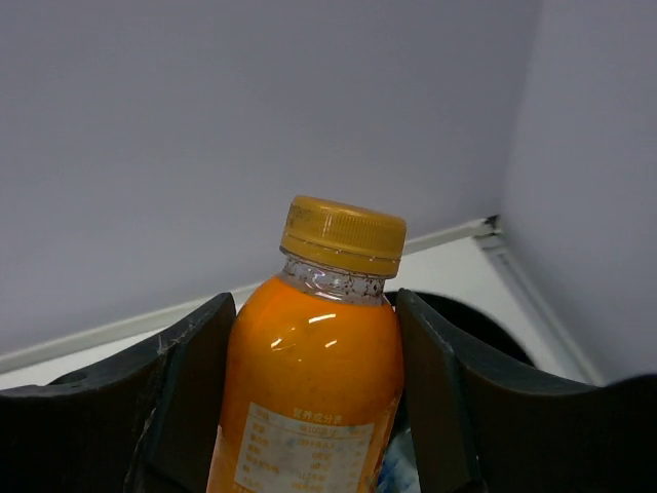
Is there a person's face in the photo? No, there is no face in view.
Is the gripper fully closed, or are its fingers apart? Its fingers are apart, with a bottle between them.
Let me know the depth of the orange bottle near (309, 381). About 107mm
Estimate depth: point (544, 117). About 511mm
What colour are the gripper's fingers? The gripper's fingers are black.
